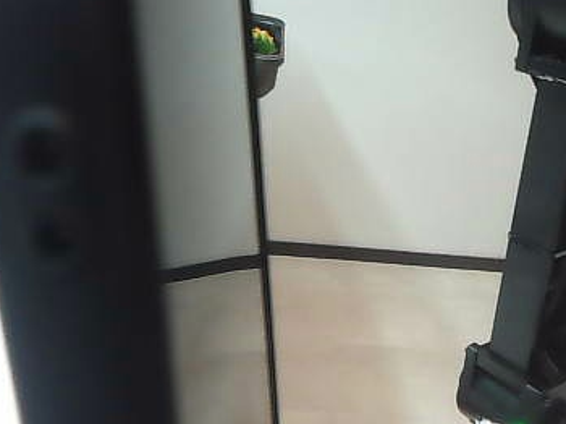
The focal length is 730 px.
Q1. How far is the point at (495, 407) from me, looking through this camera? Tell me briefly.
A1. Approximately 18.6 in.

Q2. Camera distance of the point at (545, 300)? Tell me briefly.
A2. About 16.8 in.

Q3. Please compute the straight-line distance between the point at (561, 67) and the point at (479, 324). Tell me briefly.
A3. I'd say 75.6 in.

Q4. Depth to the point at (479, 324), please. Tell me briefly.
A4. 86.5 in, roughly.

